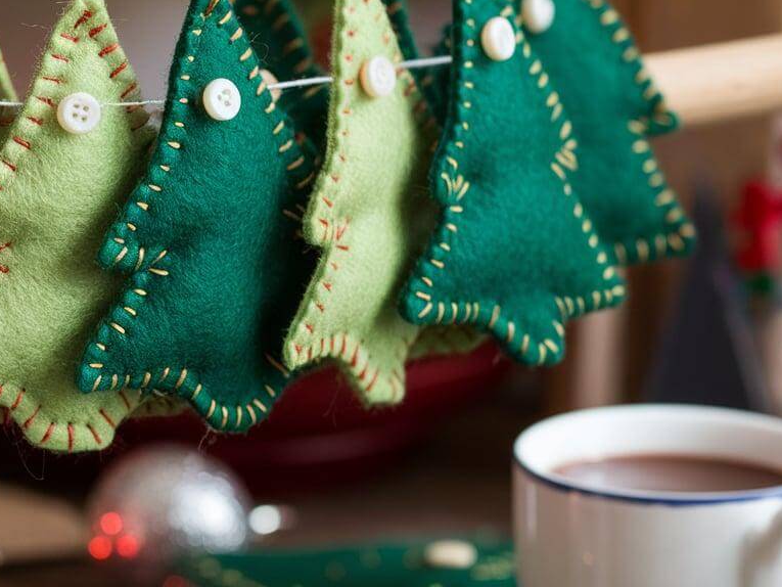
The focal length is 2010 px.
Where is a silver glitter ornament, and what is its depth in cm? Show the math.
Position in the image: (166, 509)
Edges: (89, 521), (248, 496)
Apparent size = sqrt((248 - 89)**2 + (521 - 496)**2) = 161 px
Real size ~ 6.1 cm
Depth = focal length * real size / apparent size = 2010 * 6.1 / 161 = 76.2 cm
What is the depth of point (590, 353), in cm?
83.9
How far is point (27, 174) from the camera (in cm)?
44.0
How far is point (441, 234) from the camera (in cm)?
47.2
